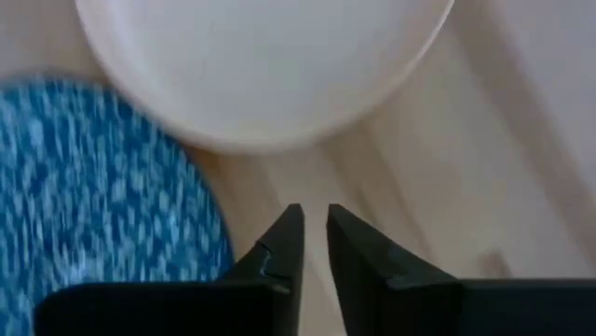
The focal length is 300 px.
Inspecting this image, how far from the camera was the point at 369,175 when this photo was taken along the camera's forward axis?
154 mm

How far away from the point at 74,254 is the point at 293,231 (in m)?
0.183

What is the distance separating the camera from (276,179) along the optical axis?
165mm

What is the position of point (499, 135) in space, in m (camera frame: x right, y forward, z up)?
(0.094, 0.139, 0.014)

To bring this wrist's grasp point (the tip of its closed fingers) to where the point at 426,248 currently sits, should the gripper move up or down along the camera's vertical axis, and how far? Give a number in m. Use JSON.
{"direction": "down", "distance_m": 0.023}

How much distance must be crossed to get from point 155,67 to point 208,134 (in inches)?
1.84

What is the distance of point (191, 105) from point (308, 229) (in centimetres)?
9.2

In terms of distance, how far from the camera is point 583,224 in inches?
5.40

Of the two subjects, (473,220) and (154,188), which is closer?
(473,220)

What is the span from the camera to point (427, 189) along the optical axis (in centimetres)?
14.9

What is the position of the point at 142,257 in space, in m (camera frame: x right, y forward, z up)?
(-0.093, 0.182, -0.055)

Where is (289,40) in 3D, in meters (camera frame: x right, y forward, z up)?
(-0.003, 0.151, 0.062)

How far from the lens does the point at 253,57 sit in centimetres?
15.5

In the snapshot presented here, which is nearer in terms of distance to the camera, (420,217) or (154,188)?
(420,217)

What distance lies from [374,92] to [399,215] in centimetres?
6.2

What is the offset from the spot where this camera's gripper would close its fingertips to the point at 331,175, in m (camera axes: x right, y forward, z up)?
(0.008, 0.048, 0.014)

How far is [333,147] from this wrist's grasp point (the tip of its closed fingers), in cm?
5.5

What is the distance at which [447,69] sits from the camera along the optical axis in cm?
14.0

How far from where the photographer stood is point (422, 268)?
0.207 ft

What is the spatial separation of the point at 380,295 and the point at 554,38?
0.143 meters

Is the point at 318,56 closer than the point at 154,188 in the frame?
Yes

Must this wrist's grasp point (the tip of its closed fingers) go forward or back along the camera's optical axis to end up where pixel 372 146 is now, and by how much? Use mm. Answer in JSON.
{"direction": "forward", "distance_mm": 42}

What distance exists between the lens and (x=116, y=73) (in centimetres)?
16.5

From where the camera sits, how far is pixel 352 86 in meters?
0.149
